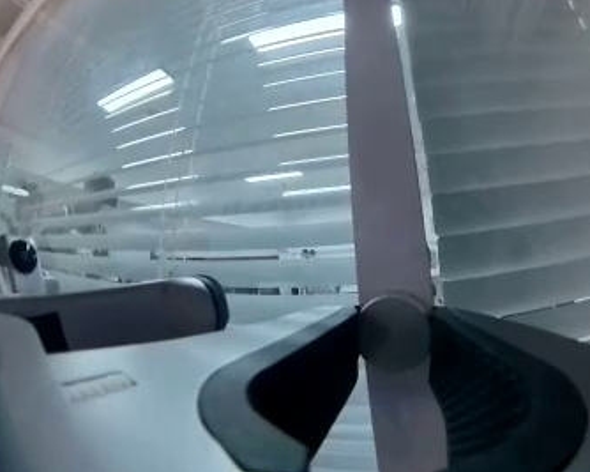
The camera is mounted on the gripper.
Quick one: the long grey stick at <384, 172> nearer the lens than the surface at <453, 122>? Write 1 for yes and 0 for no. 1
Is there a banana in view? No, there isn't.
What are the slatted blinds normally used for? Blocking light and giving privacy
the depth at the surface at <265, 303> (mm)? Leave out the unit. 181
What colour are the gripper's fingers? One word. Black
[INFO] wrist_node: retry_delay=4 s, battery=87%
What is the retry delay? 4 s
